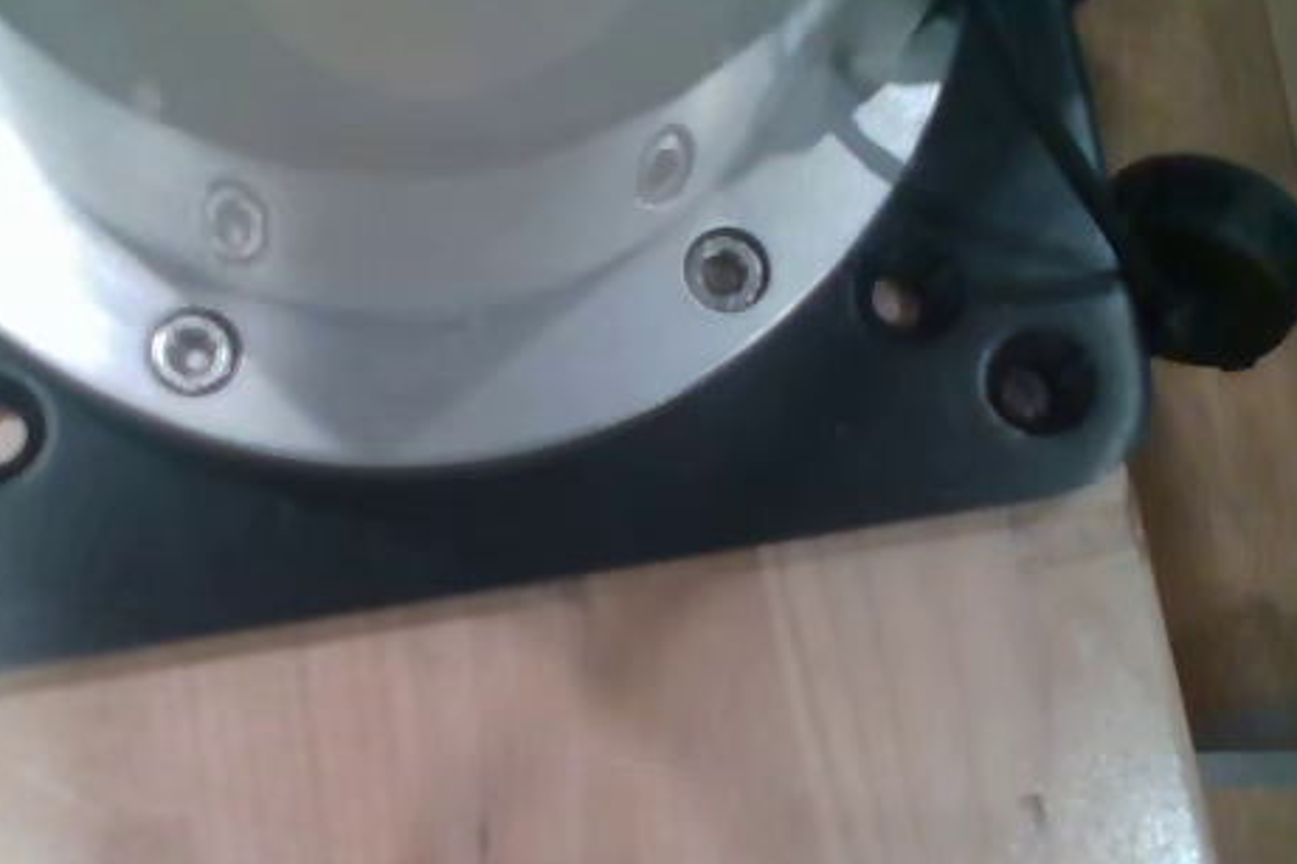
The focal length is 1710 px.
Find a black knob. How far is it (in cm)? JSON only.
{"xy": [1211, 265], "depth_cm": 19.1}
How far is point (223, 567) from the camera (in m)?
0.18
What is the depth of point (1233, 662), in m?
1.00
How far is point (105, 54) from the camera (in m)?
0.09
